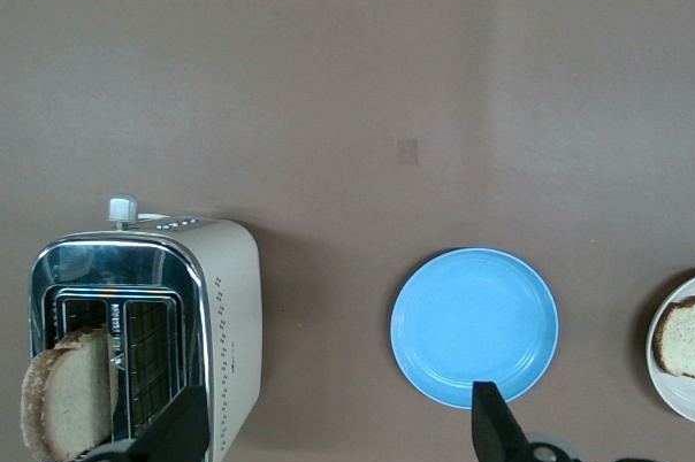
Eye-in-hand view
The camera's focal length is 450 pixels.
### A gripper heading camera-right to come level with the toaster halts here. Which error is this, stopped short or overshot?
overshot

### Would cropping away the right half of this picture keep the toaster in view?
yes

